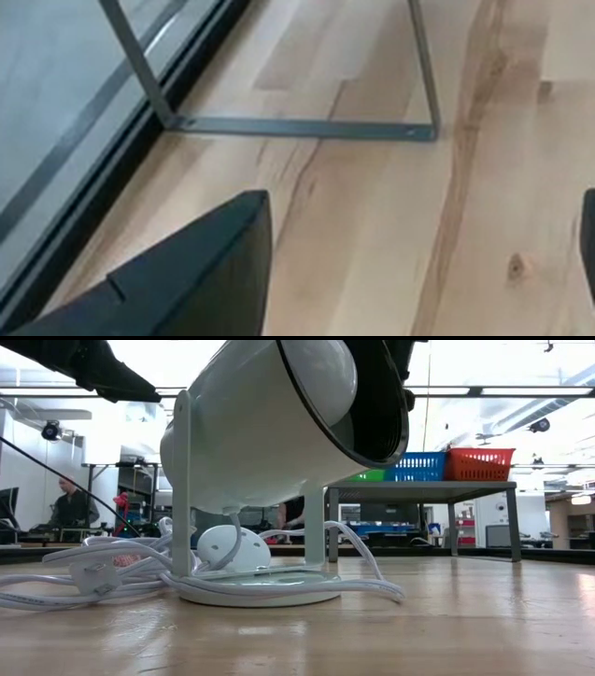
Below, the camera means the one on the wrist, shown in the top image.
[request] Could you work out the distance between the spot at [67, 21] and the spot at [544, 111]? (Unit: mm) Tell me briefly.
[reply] The Euclidean distance from the spot at [67, 21] to the spot at [544, 111] measures 2387 mm.
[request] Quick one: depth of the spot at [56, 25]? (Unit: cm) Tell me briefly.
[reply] The depth of the spot at [56, 25] is 257.6 cm.
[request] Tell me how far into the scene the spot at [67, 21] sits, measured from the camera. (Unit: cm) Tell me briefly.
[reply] The spot at [67, 21] is at a depth of 257.9 cm.
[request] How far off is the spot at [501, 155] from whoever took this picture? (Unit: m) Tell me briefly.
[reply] The spot at [501, 155] sits 0.438 m from the camera.
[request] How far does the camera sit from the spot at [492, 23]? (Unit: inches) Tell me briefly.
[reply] The z-distance from the camera to the spot at [492, 23] is 21.0 in.
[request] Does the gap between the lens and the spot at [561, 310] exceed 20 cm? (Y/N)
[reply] Y
